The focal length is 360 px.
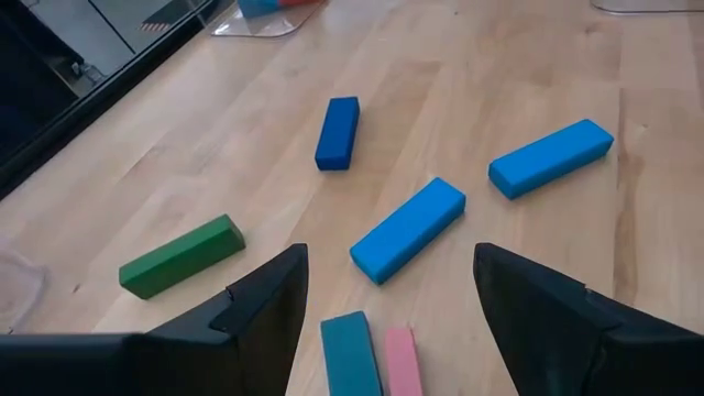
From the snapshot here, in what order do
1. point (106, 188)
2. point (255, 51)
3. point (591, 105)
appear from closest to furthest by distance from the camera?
point (591, 105) < point (106, 188) < point (255, 51)

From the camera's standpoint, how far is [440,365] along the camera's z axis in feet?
0.577

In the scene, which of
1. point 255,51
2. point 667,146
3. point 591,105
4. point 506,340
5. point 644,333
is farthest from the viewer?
point 255,51

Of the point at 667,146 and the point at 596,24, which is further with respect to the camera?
the point at 596,24

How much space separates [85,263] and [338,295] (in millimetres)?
200

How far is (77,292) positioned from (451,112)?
1.012ft

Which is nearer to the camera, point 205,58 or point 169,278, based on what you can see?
point 169,278

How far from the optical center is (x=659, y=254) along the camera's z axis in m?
0.188

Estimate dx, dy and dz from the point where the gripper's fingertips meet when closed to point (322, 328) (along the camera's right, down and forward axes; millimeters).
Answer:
(-27, 47, 75)

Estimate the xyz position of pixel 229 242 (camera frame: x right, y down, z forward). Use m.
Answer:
(-0.082, 0.027, 0.235)

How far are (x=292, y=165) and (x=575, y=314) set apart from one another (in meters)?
0.245

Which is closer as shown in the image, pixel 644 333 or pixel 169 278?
pixel 644 333

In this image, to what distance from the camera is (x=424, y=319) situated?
0.192 metres

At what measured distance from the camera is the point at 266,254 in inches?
9.36

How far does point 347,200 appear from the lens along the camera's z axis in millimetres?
253

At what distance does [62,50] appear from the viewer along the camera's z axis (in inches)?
106.56

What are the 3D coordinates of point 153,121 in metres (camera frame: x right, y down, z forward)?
(-0.209, -0.083, 0.367)

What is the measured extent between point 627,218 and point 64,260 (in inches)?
15.28

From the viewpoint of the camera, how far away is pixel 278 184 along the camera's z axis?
0.276 meters

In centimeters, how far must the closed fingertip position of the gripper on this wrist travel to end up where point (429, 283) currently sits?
10.3

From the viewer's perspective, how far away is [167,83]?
1.359 feet

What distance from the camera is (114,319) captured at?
0.752 ft

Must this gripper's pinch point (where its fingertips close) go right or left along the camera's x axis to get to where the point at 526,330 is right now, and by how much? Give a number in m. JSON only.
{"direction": "right", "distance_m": 0.027}

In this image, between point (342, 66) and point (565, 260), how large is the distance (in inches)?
10.62

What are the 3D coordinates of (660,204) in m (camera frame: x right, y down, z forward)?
(0.178, 0.002, 0.205)

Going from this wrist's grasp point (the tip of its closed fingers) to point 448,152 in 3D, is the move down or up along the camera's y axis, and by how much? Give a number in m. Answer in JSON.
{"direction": "up", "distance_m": 0.055}

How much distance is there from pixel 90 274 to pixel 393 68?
0.996 feet
